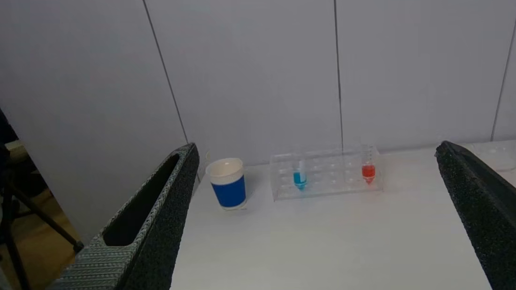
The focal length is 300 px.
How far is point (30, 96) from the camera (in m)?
0.72
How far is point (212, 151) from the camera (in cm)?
81.0
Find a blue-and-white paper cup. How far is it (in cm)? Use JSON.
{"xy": [227, 184], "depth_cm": 60.6}
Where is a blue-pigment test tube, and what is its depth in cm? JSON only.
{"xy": [299, 178], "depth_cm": 65.2}
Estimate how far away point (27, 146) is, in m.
0.80
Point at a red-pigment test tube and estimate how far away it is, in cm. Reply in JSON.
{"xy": [368, 166], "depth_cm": 63.6}
